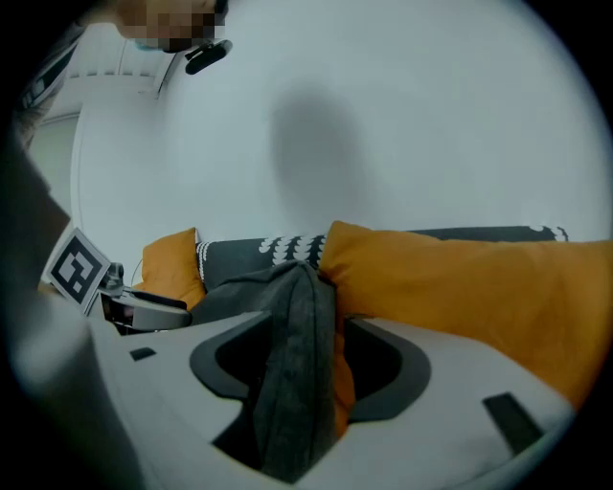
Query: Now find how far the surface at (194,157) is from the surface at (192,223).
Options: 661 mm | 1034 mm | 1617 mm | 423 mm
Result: 423 mm
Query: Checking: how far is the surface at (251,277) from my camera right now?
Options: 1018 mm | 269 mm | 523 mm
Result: 269 mm
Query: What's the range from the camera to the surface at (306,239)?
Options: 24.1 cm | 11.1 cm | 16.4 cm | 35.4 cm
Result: 35.4 cm
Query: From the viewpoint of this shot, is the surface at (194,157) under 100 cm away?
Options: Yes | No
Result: Yes
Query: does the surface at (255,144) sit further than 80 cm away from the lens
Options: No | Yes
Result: No
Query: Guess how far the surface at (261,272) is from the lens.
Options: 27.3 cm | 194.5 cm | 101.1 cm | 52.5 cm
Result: 27.3 cm
